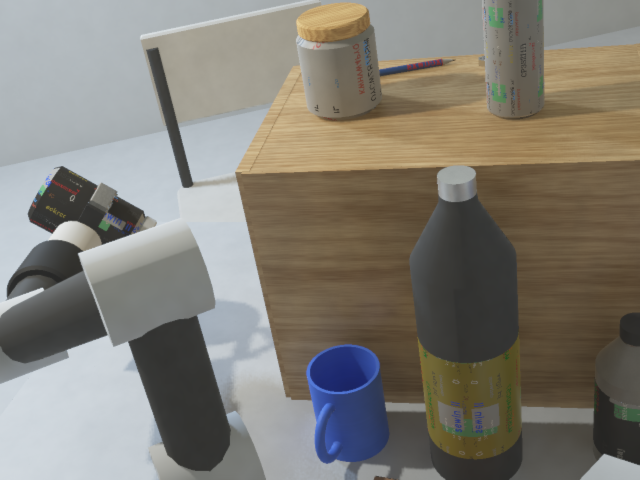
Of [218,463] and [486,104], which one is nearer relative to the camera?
[218,463]

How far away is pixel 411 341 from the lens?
0.875m

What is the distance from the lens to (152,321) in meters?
0.569

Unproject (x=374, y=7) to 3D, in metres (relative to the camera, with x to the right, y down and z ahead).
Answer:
(0.219, -0.936, 3.527)

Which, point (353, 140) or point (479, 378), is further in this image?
point (353, 140)

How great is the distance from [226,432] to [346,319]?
256mm

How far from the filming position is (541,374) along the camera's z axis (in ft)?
2.843

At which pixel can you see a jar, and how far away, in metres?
(338,61), 0.829 metres

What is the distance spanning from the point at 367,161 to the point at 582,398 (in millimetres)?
328

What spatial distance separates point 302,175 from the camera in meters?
0.791

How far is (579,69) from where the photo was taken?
34.88 inches

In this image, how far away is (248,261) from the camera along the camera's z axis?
1.197m

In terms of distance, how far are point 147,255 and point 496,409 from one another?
0.360 meters

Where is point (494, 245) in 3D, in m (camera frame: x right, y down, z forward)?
(0.138, 0.004, 0.695)

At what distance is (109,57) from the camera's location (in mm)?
3417

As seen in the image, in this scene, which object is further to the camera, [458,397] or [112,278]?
[458,397]

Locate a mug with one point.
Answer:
(351, 410)

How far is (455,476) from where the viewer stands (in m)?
0.816

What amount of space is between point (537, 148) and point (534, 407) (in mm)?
283
